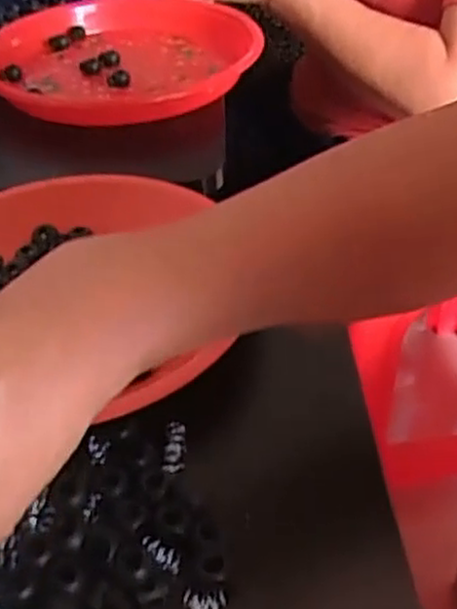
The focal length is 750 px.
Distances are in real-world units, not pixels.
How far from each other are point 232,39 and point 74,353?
20.76 inches

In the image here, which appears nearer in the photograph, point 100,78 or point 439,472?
point 100,78

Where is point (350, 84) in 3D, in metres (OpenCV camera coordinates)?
(0.125, -0.226, 0.757)

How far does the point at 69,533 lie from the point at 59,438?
2.85 inches

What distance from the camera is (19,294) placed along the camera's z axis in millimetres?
240

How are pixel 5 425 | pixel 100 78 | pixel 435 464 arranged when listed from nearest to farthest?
pixel 5 425
pixel 100 78
pixel 435 464

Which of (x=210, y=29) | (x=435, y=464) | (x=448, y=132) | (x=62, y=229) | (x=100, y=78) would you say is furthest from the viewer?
(x=435, y=464)

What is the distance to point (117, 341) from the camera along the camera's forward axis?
23.2 cm

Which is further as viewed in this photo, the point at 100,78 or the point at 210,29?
the point at 210,29

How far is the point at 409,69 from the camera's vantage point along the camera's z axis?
675 mm

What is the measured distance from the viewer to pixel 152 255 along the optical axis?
9.37 inches

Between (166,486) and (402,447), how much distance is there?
840 millimetres

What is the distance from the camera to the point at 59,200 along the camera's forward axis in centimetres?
44.7

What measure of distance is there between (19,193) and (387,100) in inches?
16.21

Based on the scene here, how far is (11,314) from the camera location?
231 mm

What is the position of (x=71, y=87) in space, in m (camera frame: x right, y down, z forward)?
(-0.133, -0.185, 0.625)

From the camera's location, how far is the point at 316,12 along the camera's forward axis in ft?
2.40

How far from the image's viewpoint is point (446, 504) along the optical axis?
1089mm

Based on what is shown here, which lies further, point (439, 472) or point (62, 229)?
point (439, 472)

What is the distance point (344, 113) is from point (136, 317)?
0.65 m

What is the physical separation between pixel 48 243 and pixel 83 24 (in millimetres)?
379

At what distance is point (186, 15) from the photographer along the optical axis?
71.9cm

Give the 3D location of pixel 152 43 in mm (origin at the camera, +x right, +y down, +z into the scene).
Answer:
(-73, -251, 706)
